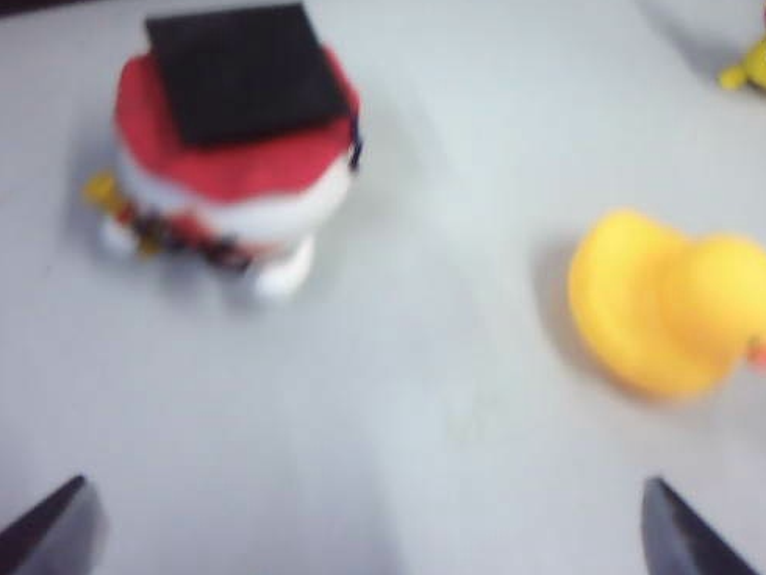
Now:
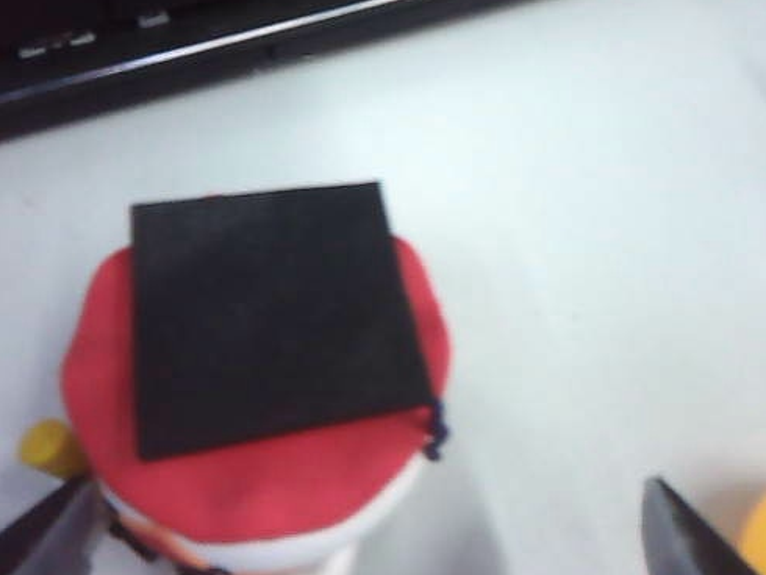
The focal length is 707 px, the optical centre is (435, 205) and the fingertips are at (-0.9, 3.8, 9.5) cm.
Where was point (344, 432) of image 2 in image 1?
[301, 141]
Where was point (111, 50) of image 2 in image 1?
out of view
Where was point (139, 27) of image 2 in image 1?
out of view
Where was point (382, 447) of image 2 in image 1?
[323, 149]
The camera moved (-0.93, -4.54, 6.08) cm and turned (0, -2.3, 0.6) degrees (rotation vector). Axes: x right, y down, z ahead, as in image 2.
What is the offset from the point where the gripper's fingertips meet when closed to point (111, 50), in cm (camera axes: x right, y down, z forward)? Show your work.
In image 1: out of view, so can't triangulate
Depth by eye ≈ 15.7 cm
Right of the camera = (x - centre x) * depth / focal length = (111 - 435) * 15.7 / 707 = -7.2 cm
Down from the camera = (y - centre y) * depth / focal length = (50 - 205) * 15.7 / 707 = -3.4 cm
From the fingertips = (right, down, depth) - fingertips = (-7.2, -3.4, 15.7) - (-0.9, 3.8, 9.5) = (-6.3, -7.2, 6.2) cm
Would closing now pinch that exact spot? no
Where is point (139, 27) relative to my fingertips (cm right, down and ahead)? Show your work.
In image 1: out of view, so can't triangulate
Depth by eye ≈ 16.1 cm
Right of the camera = (x - centre x) * depth / focal length = (139 - 435) * 16.1 / 707 = -6.7 cm
Down from the camera = (y - centre y) * depth / focal length = (27 - 205) * 16.1 / 707 = -4.1 cm
From the fingertips = (right, down, depth) - fingertips = (-6.7, -4.1, 16.1) - (-0.9, 3.8, 9.5) = (-5.8, -7.9, 6.6) cm
Would closing now pinch that exact spot? no
